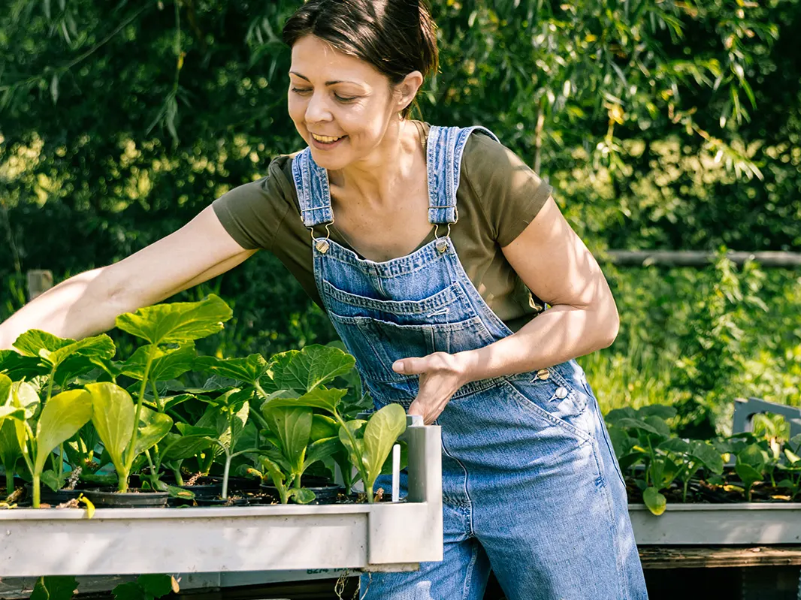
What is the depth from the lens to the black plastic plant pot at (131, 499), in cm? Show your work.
Edge pixels: (84, 495), (168, 497)
Physical span across the line of sight ≈ 10.2 cm
Span in the image = √((168 − 84)² + (497 − 495)²) = 84 px
Focal length ≈ 1400 px
Distance from the camera = focal length × physical span / span in the image = 1400 × 10.2 / 84 = 170.0 cm
